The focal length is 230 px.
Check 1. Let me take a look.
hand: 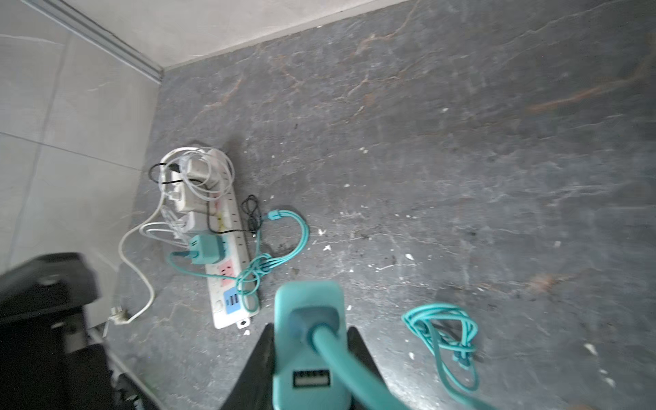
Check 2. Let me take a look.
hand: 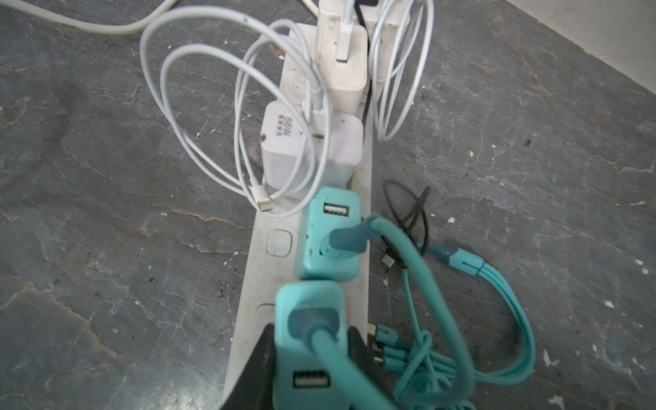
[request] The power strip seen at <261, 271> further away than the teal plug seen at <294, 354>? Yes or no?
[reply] yes
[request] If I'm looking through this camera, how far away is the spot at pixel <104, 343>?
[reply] ~14.9 cm
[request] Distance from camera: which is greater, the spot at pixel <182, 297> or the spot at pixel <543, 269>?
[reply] the spot at pixel <543, 269>
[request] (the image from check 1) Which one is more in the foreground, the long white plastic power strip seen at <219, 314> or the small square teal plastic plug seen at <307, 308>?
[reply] the small square teal plastic plug
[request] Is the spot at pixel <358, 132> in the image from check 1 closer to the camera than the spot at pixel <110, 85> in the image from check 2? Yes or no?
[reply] no
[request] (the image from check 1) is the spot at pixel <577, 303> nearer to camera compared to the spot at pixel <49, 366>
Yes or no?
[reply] no
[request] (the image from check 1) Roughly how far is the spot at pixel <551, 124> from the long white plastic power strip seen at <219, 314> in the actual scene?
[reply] ~49.2 cm
